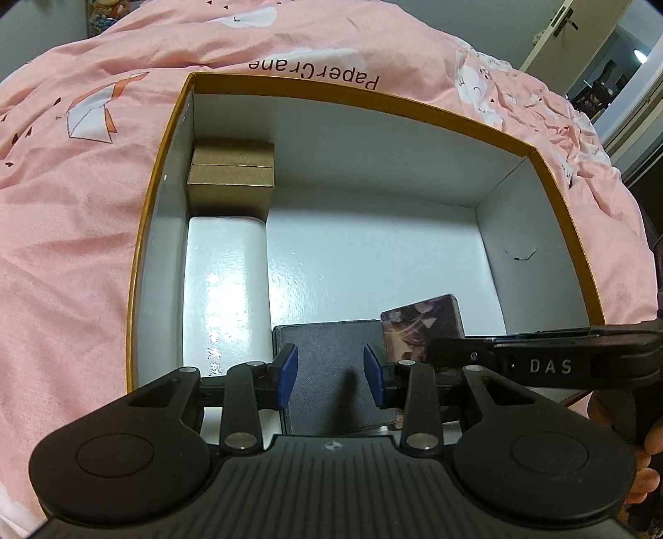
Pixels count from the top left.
Seen from the camera, the gold box at x=232, y=178 lies at a depth of 190 millimeters.
In this image, the depth of the pink bedsheet at x=74, y=231 is roughly 153 millimeters.
From where the picture was taken, the grey box at x=331, y=353 is about 192 millimeters away.
